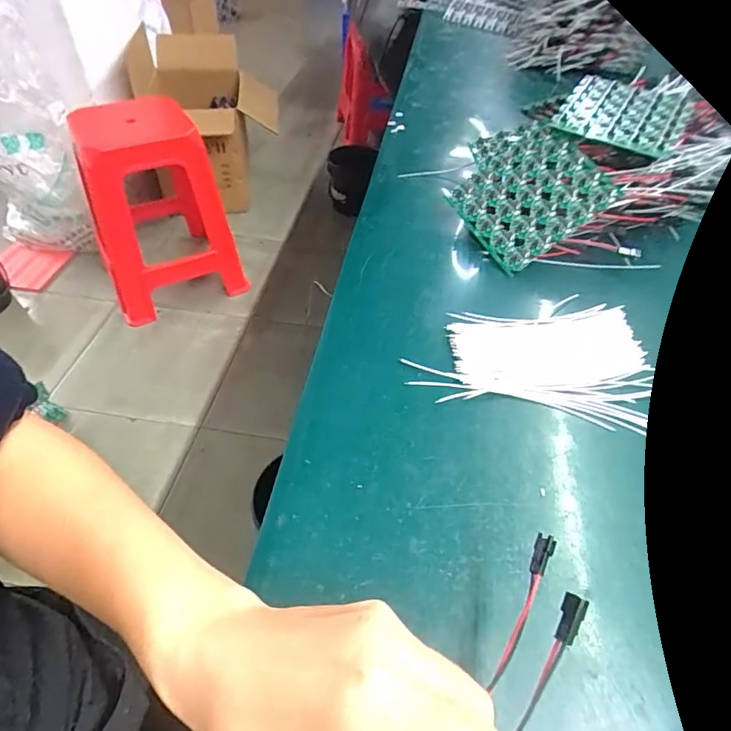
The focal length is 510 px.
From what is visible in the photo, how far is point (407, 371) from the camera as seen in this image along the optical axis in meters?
0.37

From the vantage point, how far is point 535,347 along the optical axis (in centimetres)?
39.3

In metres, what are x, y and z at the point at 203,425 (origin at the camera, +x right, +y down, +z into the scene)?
(-0.379, 0.141, 1.184)

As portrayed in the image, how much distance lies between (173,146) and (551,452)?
1.18m

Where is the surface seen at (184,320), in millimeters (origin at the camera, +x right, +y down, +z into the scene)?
(-518, -129, 1450)

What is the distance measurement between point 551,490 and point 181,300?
136.7 centimetres

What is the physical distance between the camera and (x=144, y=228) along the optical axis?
1.69 meters

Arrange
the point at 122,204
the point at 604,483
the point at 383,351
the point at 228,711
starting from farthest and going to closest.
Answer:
the point at 122,204 → the point at 383,351 → the point at 604,483 → the point at 228,711

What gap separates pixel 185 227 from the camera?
1.65 m

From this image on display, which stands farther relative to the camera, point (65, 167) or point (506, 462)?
point (65, 167)

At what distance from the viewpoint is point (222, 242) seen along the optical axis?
1.42 meters

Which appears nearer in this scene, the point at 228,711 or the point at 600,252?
the point at 228,711

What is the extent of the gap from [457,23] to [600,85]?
748mm

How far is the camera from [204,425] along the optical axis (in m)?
1.18

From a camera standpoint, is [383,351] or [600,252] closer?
[383,351]

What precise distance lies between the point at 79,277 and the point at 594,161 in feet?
5.13

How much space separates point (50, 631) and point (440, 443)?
0.934ft

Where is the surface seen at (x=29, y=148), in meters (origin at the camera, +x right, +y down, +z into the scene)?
(-0.913, -0.589, 1.373)

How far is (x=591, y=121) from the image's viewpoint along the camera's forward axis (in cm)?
47.3

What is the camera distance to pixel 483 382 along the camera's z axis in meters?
0.36

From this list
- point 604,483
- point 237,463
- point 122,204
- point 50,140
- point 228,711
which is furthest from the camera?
point 50,140

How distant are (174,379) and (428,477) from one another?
1.14 metres

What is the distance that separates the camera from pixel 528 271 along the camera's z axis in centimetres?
46.7
